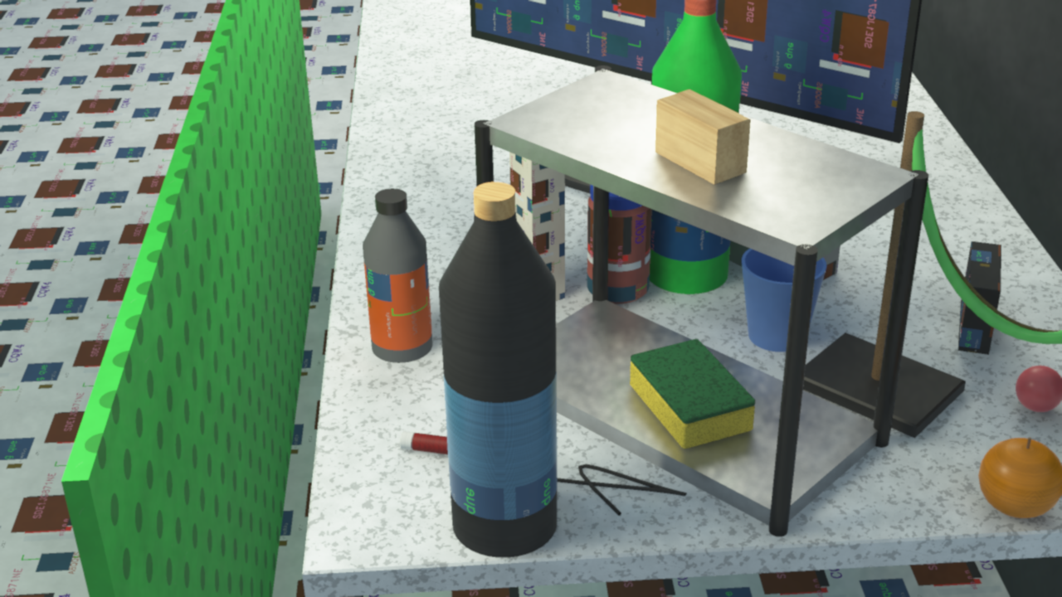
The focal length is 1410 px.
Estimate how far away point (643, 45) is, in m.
1.637
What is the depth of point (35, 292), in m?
2.680
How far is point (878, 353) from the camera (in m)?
1.308
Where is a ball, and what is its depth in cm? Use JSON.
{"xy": [1040, 388], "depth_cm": 127.5}
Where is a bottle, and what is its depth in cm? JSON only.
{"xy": [500, 383], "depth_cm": 105.4}
